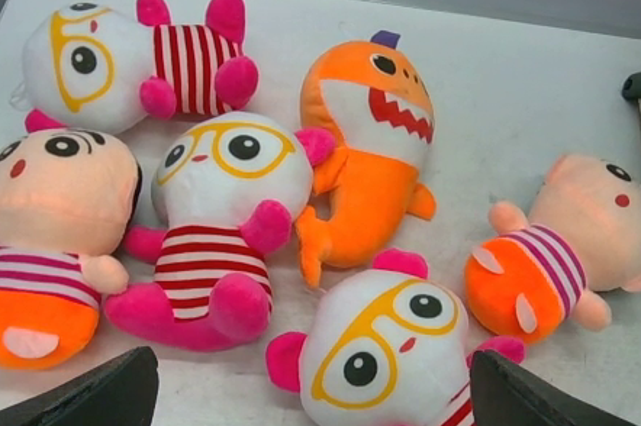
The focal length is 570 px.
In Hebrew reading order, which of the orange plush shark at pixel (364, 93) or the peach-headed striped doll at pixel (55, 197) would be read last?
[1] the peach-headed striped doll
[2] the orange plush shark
1
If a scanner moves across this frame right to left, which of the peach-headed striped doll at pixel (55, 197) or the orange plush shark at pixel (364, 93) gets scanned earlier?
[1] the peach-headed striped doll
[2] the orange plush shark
2
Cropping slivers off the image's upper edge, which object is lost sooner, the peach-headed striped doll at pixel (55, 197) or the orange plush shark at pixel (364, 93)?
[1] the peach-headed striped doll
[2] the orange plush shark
2
